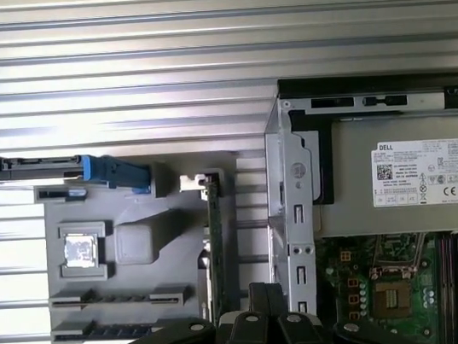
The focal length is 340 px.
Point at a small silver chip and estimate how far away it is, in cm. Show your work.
Position in the image: (79, 246)
Edges: (81, 234), (81, 267)
Size in pixels = 267 - 234 = 33 px
Actual size ~ 3.6 cm
Depth = focal length * actual size / size in pixels = 340 * 3.6 / 33 = 37.1 cm
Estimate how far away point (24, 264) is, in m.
0.384
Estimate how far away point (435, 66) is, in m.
0.370
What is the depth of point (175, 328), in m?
0.105
